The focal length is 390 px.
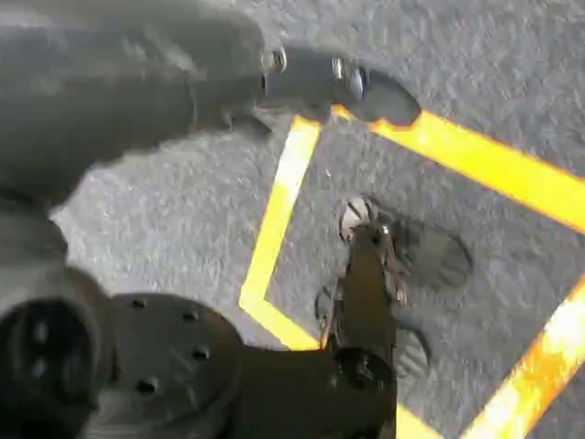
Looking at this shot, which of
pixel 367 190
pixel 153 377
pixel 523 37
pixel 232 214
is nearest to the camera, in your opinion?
pixel 153 377

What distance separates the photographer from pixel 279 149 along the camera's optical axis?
717 mm

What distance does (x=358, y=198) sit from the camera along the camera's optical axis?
62.3cm

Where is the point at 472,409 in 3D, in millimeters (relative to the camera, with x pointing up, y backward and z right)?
(-292, -578, 276)

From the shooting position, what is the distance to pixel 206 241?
0.905 m

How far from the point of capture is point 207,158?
2.770ft

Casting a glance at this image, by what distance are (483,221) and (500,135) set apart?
116mm

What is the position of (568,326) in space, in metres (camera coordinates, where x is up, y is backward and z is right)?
(-0.139, -0.474, 0.355)

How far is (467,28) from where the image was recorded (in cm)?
48.0

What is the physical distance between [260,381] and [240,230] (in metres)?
0.588

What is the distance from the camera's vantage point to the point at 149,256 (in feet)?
3.454

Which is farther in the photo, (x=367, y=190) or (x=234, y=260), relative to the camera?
(x=234, y=260)

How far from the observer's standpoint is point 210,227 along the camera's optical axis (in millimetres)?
882

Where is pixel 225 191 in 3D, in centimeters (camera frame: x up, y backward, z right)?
(5.8, -83.1, -13.8)

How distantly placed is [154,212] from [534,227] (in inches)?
33.02

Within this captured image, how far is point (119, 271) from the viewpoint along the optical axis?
1157 millimetres

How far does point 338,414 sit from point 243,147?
0.604 metres

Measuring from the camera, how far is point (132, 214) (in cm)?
106.2

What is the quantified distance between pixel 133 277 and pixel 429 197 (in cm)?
86.9

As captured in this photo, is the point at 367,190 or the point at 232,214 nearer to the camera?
the point at 367,190

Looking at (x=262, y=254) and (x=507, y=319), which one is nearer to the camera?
(x=507, y=319)

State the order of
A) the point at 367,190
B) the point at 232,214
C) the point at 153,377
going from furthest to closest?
the point at 232,214, the point at 367,190, the point at 153,377

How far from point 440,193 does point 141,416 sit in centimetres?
47.8
